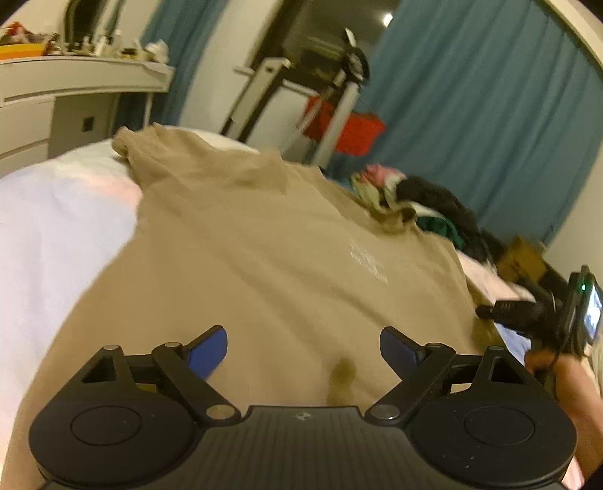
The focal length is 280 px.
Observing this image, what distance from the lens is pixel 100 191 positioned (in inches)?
8.90

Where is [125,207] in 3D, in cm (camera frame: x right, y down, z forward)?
(-17.3, -5.3, 23.0)

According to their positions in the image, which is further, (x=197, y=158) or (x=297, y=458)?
(x=197, y=158)

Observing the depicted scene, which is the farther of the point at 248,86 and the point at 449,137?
the point at 449,137

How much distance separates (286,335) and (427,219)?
3.690 ft

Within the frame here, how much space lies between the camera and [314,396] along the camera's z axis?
0.539 feet

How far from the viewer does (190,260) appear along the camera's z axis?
207 millimetres

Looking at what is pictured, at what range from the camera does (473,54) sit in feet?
3.478

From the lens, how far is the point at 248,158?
367 millimetres

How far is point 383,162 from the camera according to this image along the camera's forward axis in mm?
1483

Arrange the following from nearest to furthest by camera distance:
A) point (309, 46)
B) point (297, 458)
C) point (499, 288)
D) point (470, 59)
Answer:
point (297, 458), point (499, 288), point (470, 59), point (309, 46)

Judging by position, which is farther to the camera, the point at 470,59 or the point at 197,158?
the point at 470,59

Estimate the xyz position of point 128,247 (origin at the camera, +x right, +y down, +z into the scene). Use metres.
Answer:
(-0.134, -0.012, 0.186)

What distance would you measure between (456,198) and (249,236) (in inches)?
49.47

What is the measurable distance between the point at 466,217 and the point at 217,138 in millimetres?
1153

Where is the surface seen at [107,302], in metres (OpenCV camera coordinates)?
(-0.123, 0.024, 0.144)

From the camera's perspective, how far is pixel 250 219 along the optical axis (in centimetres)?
29.0

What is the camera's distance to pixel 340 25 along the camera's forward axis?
1.275 m

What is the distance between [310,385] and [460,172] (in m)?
1.697

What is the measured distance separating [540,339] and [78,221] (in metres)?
0.497

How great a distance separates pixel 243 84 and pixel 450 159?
1.312m

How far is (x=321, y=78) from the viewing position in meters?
1.445

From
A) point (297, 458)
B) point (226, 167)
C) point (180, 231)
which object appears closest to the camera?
point (297, 458)
